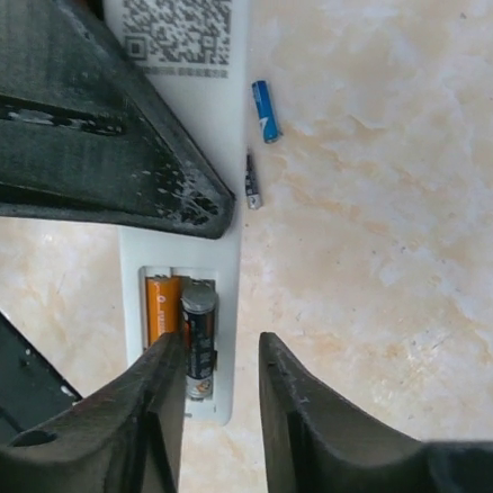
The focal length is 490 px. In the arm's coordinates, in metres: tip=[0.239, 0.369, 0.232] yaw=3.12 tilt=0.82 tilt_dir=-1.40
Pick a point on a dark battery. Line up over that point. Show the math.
Dark battery: at (200, 298)
Where the gripper would land: (221, 337)
Offset right in the image ≈ -0.004 m
Offset up in the image ≈ 0.013 m
Image right, in the arm's axes = (cos(yaw), sin(yaw)) = (cos(3.12), sin(3.12)) = (-1.000, 0.022)
Image up, in the arm's axes = (-sin(yaw), cos(yaw)) = (-0.022, -1.000)
Move = offset right × image right + offset up × image up = -0.004 × (-1.000, 0.022) + 0.013 × (-0.022, -1.000) = (0.004, -0.013) m
Goal = tip + move = (0.239, 0.369) + (0.004, -0.013) = (0.243, 0.356) m
Distance to move = √(0.004² + (-0.013)²) = 0.014 m
Lined up to begin with (within 0.02 m)? 0.014 < 0.02, so yes
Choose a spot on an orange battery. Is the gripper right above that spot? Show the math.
Orange battery: at (163, 286)
Where the gripper would land: (221, 337)
Offset right in the image ≈ -0.015 m
Offset up in the image ≈ 0.017 m
Image right, in the arm's axes = (cos(yaw), sin(yaw)) = (cos(3.12), sin(3.12)) = (-1.000, 0.022)
Image up, in the arm's axes = (-sin(yaw), cos(yaw)) = (-0.022, -1.000)
Move = offset right × image right + offset up × image up = -0.015 × (-1.000, 0.022) + 0.017 × (-0.022, -1.000) = (0.015, -0.017) m
Goal = tip + move = (0.239, 0.369) + (0.015, -0.017) = (0.254, 0.352) m
Distance to move = √(0.015² + (-0.017)²) = 0.023 m
Lined up (within 0.02 m)? 0.023 ≥ 0.02, so no
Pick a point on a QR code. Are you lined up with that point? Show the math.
QR code: at (177, 28)
Where the gripper would land: (221, 337)
Offset right in the image ≈ -0.003 m
Offset up in the image ≈ 0.079 m
Image right, in the arm's axes = (cos(yaw), sin(yaw)) = (cos(3.12), sin(3.12)) = (-1.000, 0.022)
Image up, in the arm's axes = (-sin(yaw), cos(yaw)) = (-0.022, -1.000)
Move = offset right × image right + offset up × image up = -0.003 × (-1.000, 0.022) + 0.079 × (-0.022, -1.000) = (0.001, -0.079) m
Goal = tip + move = (0.239, 0.369) + (0.001, -0.079) = (0.240, 0.290) m
Distance to move = √(0.001² + (-0.079)²) = 0.079 m
Lined up (within 0.02 m)? 0.079 ≥ 0.02, so no
